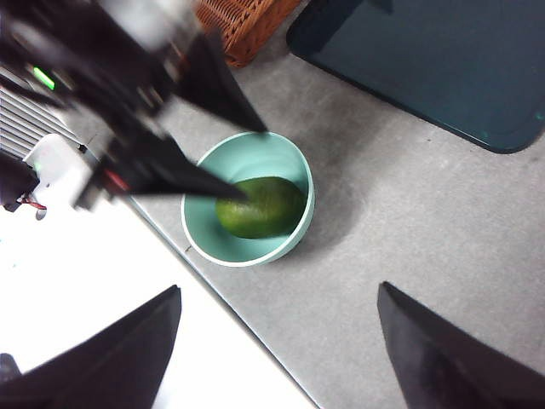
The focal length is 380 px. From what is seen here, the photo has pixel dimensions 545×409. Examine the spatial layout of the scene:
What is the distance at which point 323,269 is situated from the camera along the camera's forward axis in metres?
0.33

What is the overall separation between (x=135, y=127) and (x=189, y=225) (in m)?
0.13

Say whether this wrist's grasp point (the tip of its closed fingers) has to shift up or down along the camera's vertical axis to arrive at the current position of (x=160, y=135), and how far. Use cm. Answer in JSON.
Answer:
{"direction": "up", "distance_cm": 6.8}

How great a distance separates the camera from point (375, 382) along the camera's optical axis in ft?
0.95

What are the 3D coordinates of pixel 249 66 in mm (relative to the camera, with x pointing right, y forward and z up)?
(-35, 440, 156)

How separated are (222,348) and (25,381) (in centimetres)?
28.4

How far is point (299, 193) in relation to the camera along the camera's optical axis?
0.33 metres

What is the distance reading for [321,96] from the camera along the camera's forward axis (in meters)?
0.39

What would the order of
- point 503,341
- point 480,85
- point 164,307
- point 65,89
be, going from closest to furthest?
point 164,307 → point 65,89 → point 503,341 → point 480,85

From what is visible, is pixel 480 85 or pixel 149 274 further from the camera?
pixel 149 274

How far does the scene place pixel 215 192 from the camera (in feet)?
0.73

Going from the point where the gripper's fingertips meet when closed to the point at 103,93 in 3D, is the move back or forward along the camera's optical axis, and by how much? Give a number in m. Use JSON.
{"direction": "forward", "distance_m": 0.061}

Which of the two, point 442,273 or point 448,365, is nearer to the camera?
point 448,365

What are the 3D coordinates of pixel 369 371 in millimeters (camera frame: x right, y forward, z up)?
(68, 293, -127)

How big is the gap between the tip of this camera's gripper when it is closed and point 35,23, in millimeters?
157

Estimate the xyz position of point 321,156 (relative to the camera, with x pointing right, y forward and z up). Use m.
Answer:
(0.041, 0.369, 0.045)

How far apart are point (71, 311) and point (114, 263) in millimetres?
68

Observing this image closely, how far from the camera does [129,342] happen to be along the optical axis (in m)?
0.09

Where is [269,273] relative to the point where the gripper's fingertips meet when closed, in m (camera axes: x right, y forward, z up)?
(-0.010, 0.226, -0.034)

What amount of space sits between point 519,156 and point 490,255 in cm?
8.3

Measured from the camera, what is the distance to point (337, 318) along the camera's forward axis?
31.4 cm

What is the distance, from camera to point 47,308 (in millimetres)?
427

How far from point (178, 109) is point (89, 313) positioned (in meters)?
0.25

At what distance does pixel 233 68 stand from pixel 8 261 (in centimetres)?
36.3

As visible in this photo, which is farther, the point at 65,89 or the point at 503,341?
the point at 503,341

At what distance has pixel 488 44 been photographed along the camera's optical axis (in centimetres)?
34.0

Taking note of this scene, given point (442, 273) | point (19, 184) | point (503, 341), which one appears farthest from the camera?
point (19, 184)
